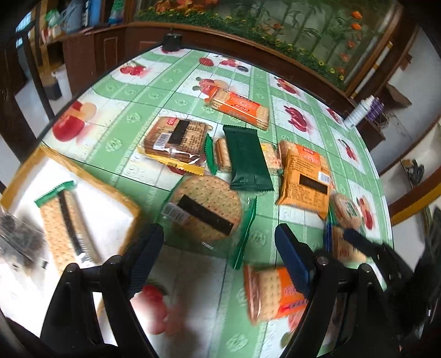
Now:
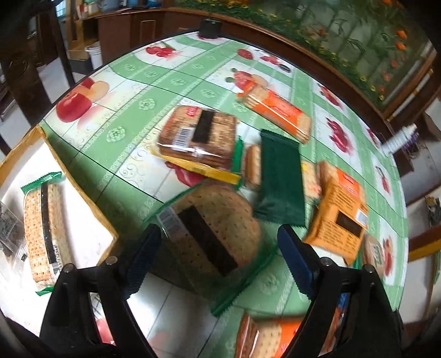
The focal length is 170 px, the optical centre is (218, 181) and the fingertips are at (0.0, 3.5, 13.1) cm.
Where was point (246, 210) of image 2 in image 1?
[223, 185]
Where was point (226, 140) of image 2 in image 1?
[195, 142]
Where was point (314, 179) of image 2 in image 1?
[274, 155]
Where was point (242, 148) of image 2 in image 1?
[212, 142]
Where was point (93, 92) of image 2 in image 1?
[83, 114]
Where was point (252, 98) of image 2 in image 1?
[217, 101]
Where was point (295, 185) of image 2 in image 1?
[259, 162]
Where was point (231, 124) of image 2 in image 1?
[201, 130]
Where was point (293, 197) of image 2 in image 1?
[259, 171]
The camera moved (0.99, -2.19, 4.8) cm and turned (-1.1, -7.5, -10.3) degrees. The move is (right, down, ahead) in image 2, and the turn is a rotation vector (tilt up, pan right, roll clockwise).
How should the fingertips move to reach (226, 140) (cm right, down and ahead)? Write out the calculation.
In image 1: (195, 142)
Lens distortion: small
With the camera's turn undone = (195, 142) rotated by (1.1, 7.5, 10.3) degrees = (225, 137)
Shift in y = 137 − 140 = -3 px, too small to triangulate
Depth by eye ≈ 14.8 cm
Right of the camera = (x − centre x) × depth / focal length = (226 − 218) × 14.8 / 170 = 0.7 cm
Down from the camera = (y − centre y) × depth / focal length = (140 − 181) × 14.8 / 170 = -3.6 cm
Offset = (right, down, depth) − fingertips = (0.7, -3.6, 14.8) − (0.0, 3.5, 13.1) = (0.7, -7.1, 1.7) cm
Would closing now pinch that exact spot? no
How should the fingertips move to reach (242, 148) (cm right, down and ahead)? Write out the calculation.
In image 1: (212, 142)
Lens distortion: small
With the camera's turn undone = (212, 142) rotated by (1.1, 7.5, 10.3) degrees = (242, 140)
Shift in y = 140 − 148 = -8 px, too small to triangulate
Depth by eye ≈ 16.1 cm
Right of the camera = (x − centre x) × depth / focal length = (242 − 218) × 16.1 / 170 = 2.3 cm
Down from the camera = (y − centre y) × depth / focal length = (148 − 181) × 16.1 / 170 = -3.1 cm
Offset = (right, down, depth) − fingertips = (2.3, -3.1, 16.1) − (0.0, 3.5, 13.1) = (2.3, -6.6, 3.0) cm
Would closing now pinch that exact spot? no
